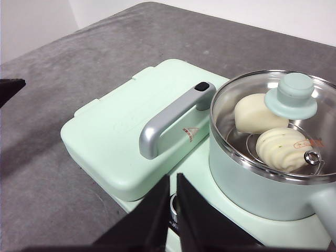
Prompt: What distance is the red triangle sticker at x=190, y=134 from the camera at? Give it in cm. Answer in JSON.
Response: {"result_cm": 32.0}

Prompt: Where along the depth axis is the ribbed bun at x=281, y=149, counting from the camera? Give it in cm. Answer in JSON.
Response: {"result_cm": 25.1}

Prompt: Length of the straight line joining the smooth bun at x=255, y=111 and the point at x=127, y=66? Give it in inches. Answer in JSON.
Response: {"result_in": 16.4}

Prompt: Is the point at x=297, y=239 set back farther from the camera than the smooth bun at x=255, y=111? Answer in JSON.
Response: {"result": false}

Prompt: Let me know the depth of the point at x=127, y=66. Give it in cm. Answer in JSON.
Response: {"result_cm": 61.5}

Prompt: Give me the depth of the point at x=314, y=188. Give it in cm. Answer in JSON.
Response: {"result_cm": 20.7}

